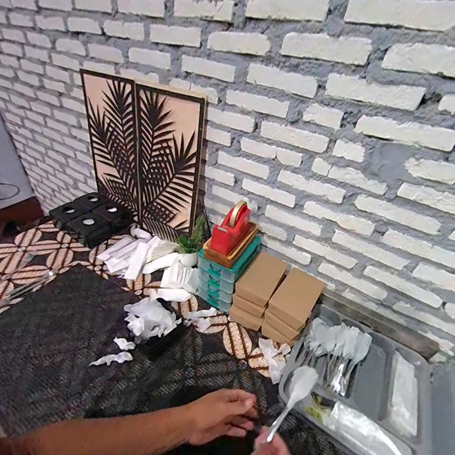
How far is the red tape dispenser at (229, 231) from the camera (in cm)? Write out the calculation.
Edge pixels: (209, 248), (249, 209)
True span ≈ 16.7 cm
Span in the image = √((249 − 209)² + (248 − 209)²) = 56 px
Focal length ≈ 250 px
Distance = focal length × true span / span in the image = 250 × 16.7 / 56 = 74.6 cm
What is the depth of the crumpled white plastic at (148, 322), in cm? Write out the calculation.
Edge pixels: (128, 329), (173, 312)
True span ≈ 14.3 cm
Span in the image = √((173 − 128)² + (329 − 312)²) = 48 px
Distance = focal length × true span / span in the image = 250 × 14.3 / 48 = 74.5 cm
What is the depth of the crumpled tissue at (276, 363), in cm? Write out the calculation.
Edge pixels: (274, 341), (274, 384)
True span ≈ 12.5 cm
Span in the image = 384 − 341 = 43 px
Distance = focal length × true span / span in the image = 250 × 12.5 / 43 = 72.7 cm
